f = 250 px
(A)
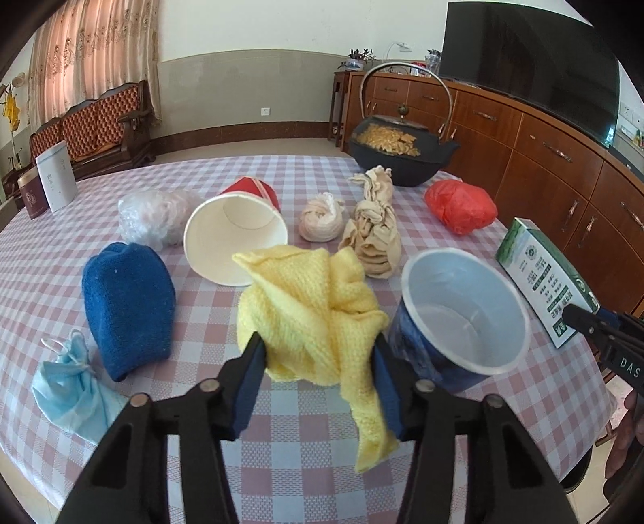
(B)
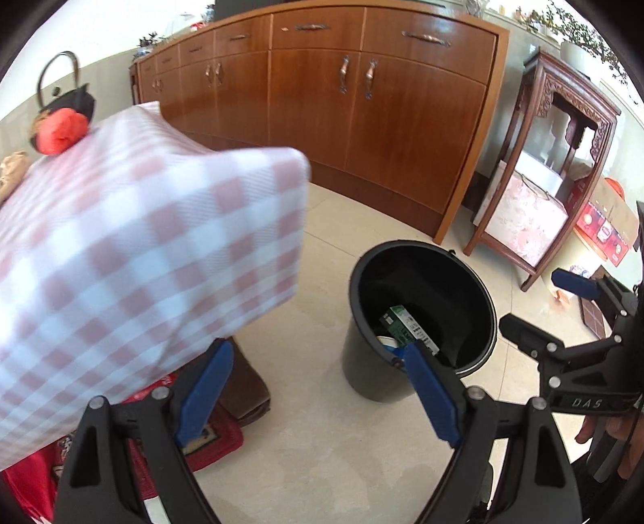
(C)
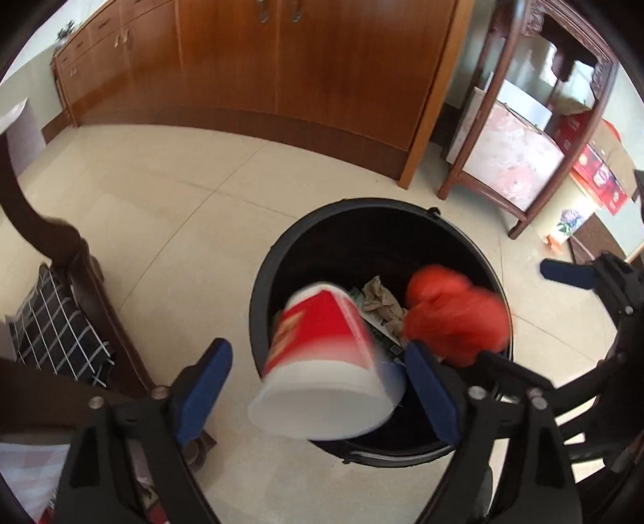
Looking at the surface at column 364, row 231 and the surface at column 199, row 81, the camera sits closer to the surface at column 364, row 231.
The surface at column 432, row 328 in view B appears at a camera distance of 46.1 cm.
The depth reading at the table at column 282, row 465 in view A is 8.5 cm.
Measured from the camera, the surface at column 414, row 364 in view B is 9.7 cm away.
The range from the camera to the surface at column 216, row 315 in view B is 13.8 cm.
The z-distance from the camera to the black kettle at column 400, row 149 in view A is 28.7 cm.
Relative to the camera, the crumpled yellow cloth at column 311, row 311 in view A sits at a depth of 10.0 cm.
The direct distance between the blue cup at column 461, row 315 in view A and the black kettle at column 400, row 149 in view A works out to 22.4 cm.
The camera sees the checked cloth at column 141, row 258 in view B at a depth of 8.2 cm.
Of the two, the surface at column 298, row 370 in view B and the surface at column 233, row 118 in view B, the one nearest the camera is the surface at column 298, row 370 in view B.
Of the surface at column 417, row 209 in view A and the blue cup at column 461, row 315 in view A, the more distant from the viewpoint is the surface at column 417, row 209 in view A.
